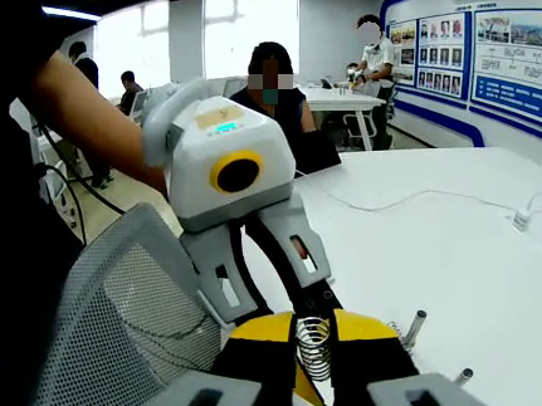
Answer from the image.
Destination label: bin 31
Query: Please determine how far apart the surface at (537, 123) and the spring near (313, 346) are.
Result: 256 cm
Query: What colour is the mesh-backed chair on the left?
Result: Light grey
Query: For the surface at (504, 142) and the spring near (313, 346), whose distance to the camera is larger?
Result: The surface at (504, 142)
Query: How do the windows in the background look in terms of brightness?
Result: They are very bright and look washed out to white.
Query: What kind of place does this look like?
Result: It looks like an indoor office or lab with people, tables and display boards on the wall.
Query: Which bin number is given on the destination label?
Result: The destination label gives bin 31.
